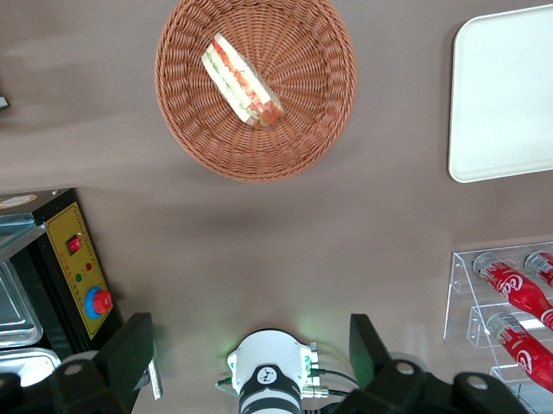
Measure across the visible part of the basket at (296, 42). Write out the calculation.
Physical size ≈ 29.0 cm
Opposite edges: (156, 90), (355, 90)
Size in the image = 355 - 156 = 199 px
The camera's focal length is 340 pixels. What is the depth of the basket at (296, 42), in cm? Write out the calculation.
Depth = focal length · physical size / size in the image = 340 · 29.0 / 199 = 49.5 cm
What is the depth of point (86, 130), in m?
0.557
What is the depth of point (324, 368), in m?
0.779
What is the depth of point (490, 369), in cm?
79.7
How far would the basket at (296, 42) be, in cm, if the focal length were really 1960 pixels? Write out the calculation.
Depth = focal length · physical size / size in the image = 1960 · 29.0 / 199 = 285.6 cm
